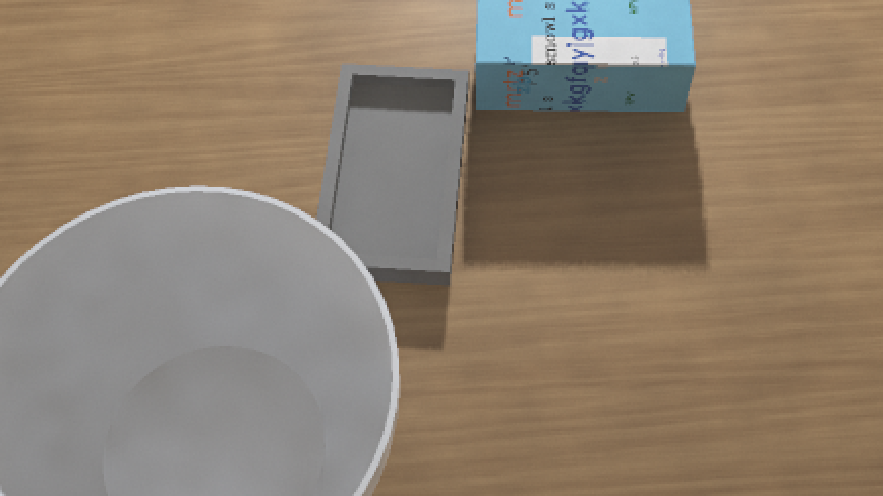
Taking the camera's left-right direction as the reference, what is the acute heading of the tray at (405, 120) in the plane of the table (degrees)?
85 degrees.
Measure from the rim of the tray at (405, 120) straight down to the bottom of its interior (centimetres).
0.8 centimeters.
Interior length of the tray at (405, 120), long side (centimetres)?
11.2 centimeters.
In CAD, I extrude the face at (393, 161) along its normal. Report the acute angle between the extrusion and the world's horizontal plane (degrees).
90 degrees.
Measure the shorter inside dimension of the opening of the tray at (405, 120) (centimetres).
5.7 centimeters.
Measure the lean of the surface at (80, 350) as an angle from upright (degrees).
32 degrees.
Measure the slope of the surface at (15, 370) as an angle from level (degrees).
71 degrees.
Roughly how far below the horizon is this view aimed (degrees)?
62 degrees.
